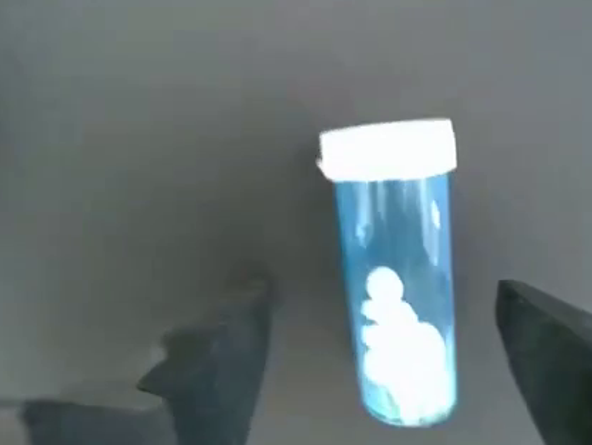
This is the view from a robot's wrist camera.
how far is it the surface at <315, 40> to the surface at <507, 37>
Answer in cm.
4.7

how far apart the surface at <318, 366> and the surface at <254, 431>
Answer in cm.
2.6

The surface at <254, 431> vs the surface at <315, 40>: is the first one farther from the camera? Return a boolean.
True

How far from the camera would you say the surface at <64, 340> is? Answer in cm.
12.2

i need the depth for the surface at <318, 366>
Answer in cm.
12.5

